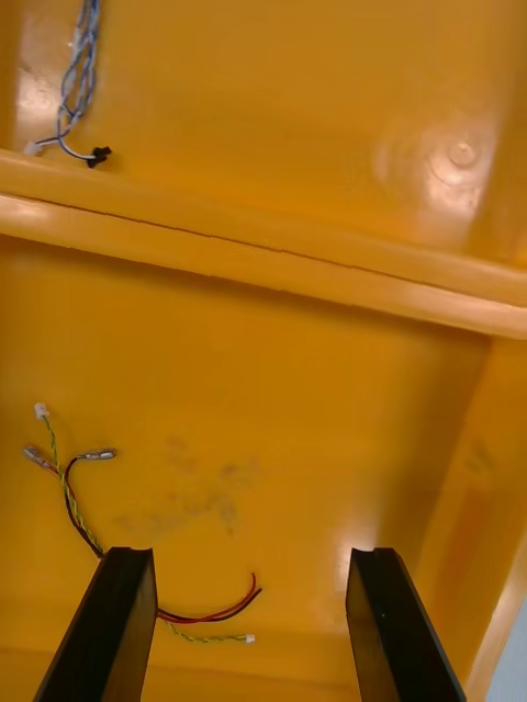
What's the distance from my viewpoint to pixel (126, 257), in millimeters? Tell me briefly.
Pixel (126, 257) has a depth from the camera of 171 millimeters.
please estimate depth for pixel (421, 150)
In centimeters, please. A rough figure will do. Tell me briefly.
The camera is separated from pixel (421, 150) by 23 centimeters.
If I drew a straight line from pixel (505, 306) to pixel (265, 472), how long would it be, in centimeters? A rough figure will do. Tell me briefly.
The distance from pixel (505, 306) to pixel (265, 472) is 16 centimeters.
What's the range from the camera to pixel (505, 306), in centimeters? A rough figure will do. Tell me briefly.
Pixel (505, 306) has a depth from the camera of 18 centimeters.
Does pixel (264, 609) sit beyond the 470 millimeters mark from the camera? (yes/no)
No
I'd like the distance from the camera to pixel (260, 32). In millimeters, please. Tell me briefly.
From the viewpoint of this photo, pixel (260, 32) is 210 millimeters away.
